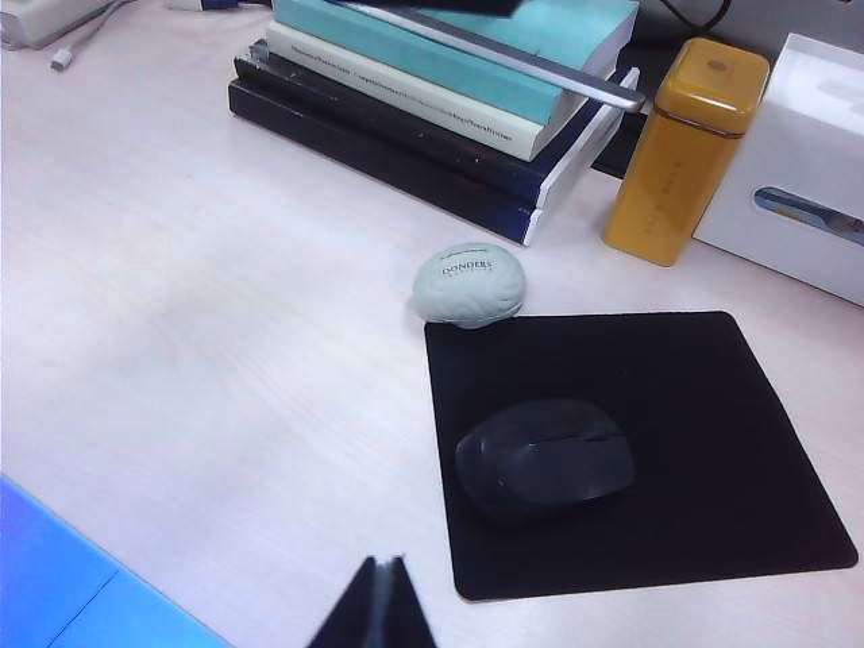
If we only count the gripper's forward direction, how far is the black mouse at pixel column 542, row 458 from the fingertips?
about 0.174 m
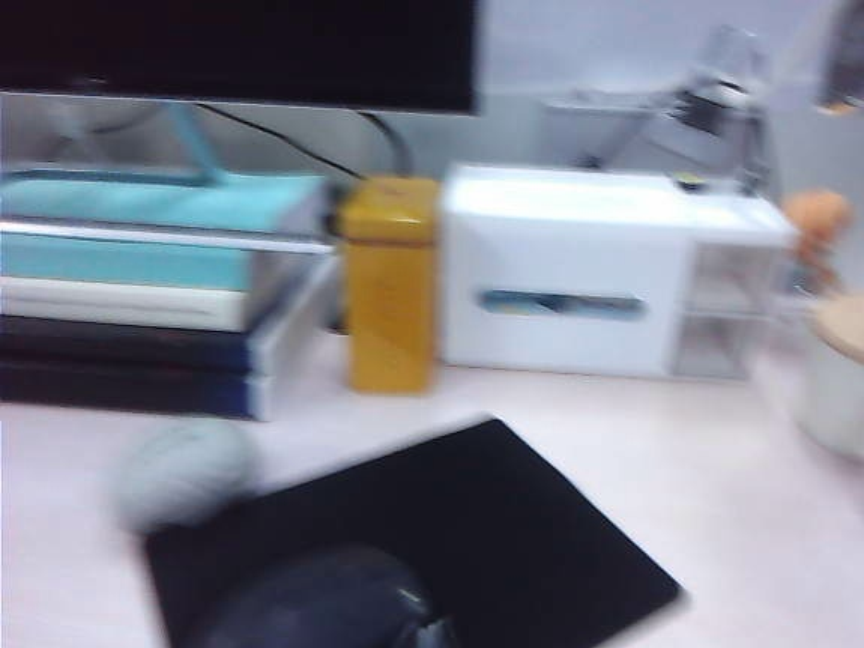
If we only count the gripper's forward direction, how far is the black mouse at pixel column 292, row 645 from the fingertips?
about 0.107 m
